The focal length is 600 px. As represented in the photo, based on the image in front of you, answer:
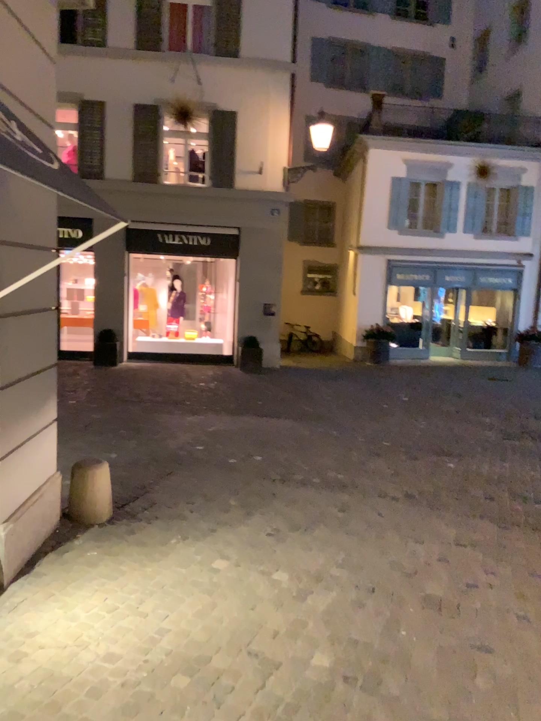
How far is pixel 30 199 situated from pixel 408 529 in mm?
3523

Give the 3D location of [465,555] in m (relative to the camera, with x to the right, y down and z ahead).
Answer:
(1.37, 1.42, 4.20)

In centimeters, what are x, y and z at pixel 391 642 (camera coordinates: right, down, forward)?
(62, 147, 305)

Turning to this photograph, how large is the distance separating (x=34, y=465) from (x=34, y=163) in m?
2.30

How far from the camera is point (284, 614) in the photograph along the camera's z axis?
10.7ft

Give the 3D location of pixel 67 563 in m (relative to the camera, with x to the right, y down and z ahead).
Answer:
(-1.25, 1.30, 3.70)

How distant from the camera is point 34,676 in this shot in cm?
261

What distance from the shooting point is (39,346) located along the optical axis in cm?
388

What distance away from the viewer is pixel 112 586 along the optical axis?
136 inches

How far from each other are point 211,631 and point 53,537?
155 cm

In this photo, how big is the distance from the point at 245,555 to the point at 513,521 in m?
2.29

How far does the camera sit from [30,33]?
3539 mm

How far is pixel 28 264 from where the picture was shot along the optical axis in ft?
12.2

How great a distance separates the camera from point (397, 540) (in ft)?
14.3

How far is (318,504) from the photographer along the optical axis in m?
4.97

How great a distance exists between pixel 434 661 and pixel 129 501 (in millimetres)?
2722

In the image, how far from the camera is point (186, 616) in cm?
317
